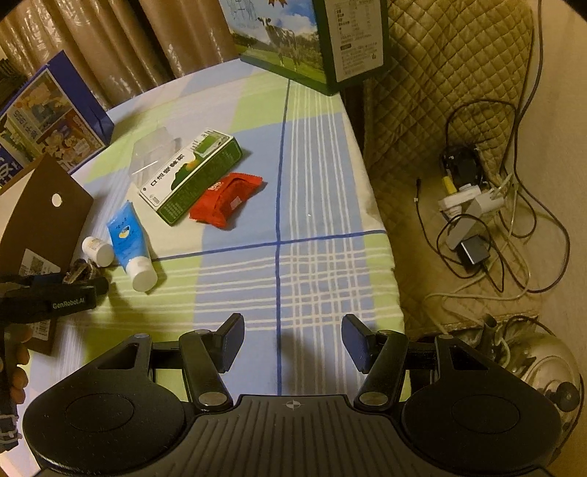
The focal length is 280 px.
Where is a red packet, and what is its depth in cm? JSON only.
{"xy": [217, 204], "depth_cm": 24.3}
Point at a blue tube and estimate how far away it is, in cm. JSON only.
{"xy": [129, 244], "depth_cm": 26.3}
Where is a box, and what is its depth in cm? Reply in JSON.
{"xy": [327, 45], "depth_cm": 25.8}
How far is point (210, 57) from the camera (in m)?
1.132
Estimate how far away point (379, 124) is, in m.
0.515
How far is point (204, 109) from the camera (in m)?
0.377
